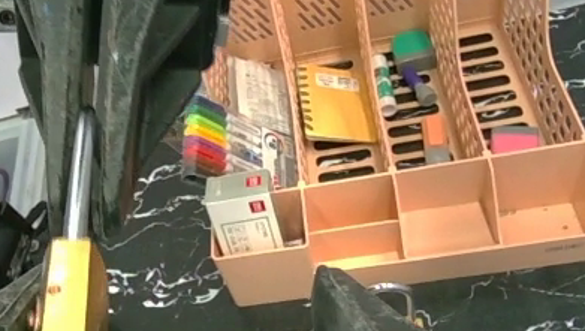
Estimate depth: the point at 317,217. (in inches) Leave out the unit. Answer: 23.3
Please compute the straight-line distance between the point at 187,120 and the point at 36,244. (in inches) Leave out the unit. Answer: 7.9
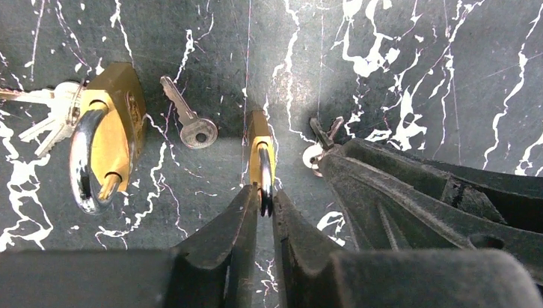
Estimate depth: the point at 238,23. (in inches) Leave out the unit. Answer: 6.0
Please compute the straight-line distance between the point at 224,56 and the point at 453,109. (in inches) Leave out the unit. Answer: 5.3
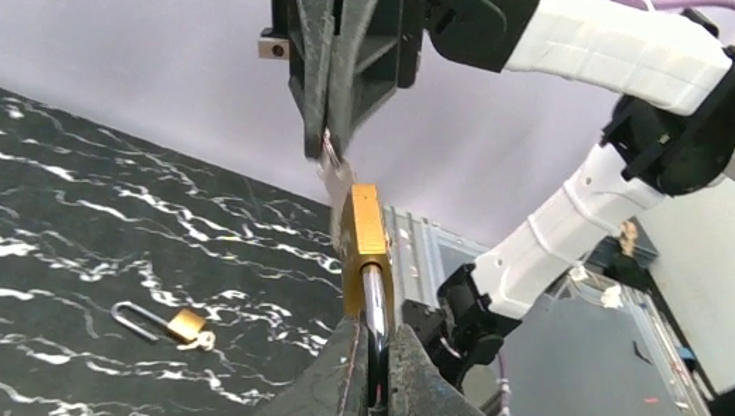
Estimate depth: the point at 247,155. (in inches) Leave out the unit. Answer: 33.0
Please compute the straight-line distance between the point at 596,186 and the point at 153,392. (in inches) Leave out the unit. Answer: 17.2
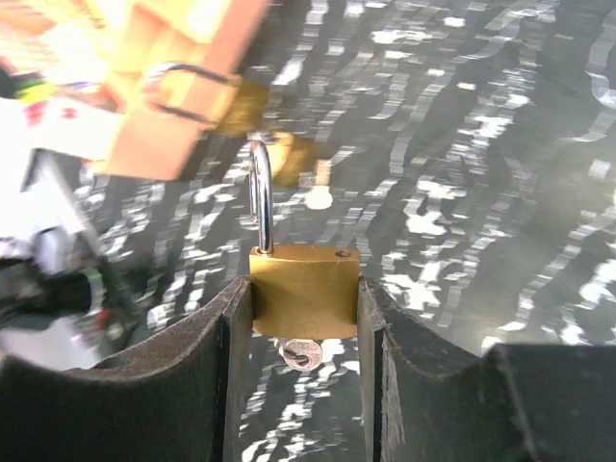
Estimate depth: the point at 115,250. (in inches) Leave out the unit. Answer: 23.0
Please compute the straight-line distance between the point at 115,250 and the point at 284,313. (in inches) Leave out the unit. Answer: 20.0
